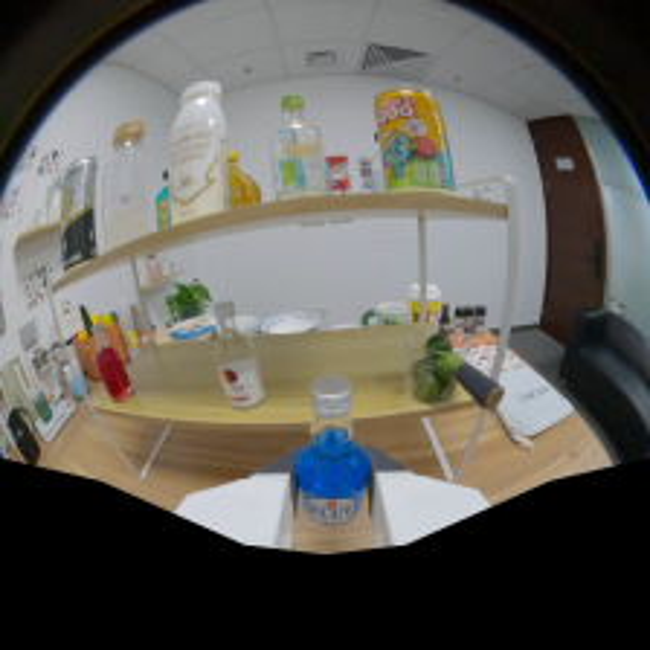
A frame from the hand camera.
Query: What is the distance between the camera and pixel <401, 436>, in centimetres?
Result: 36
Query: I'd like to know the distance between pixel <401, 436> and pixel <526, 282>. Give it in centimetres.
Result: 267
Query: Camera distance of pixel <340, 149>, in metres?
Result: 1.62
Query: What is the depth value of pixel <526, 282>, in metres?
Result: 2.01
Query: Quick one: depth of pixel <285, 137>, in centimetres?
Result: 14
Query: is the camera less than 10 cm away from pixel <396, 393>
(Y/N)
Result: N.
